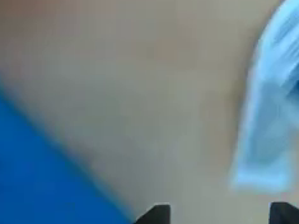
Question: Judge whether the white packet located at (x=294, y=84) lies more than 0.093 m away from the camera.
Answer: Yes.

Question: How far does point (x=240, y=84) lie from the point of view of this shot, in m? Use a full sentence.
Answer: Point (x=240, y=84) appears at a camera distance of 0.197 m.

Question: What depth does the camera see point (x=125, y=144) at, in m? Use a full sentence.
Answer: Point (x=125, y=144) is at a depth of 0.207 m.

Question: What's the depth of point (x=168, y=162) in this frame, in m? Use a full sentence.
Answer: The distance between the camera and point (x=168, y=162) comes out to 0.207 m.

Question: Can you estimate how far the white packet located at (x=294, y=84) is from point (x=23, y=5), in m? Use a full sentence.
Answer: The vector from point (x=23, y=5) to the white packet located at (x=294, y=84) has a length of 0.130 m.

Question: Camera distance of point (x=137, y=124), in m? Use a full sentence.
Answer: Looking through the camera, point (x=137, y=124) is about 0.204 m away.

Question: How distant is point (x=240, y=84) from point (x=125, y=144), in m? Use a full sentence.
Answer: The actual distance between point (x=125, y=144) and point (x=240, y=84) is close to 0.064 m.

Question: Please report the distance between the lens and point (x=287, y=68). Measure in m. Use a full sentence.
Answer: The z-distance from the camera to point (x=287, y=68) is 0.191 m.

